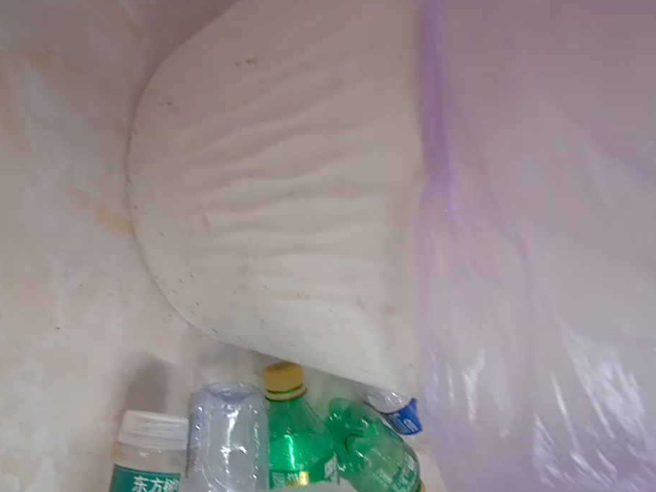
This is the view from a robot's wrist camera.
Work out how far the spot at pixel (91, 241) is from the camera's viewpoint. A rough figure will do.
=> Depth: 0.27 meters.
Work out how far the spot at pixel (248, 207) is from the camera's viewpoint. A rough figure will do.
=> Depth: 0.21 meters.
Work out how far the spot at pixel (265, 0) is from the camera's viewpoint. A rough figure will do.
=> Depth: 0.22 meters.
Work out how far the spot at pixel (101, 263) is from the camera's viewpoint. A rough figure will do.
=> Depth: 0.28 meters.
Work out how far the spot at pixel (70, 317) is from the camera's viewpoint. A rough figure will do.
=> Depth: 0.26 meters.
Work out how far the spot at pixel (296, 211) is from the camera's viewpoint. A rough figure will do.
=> Depth: 0.19 meters.
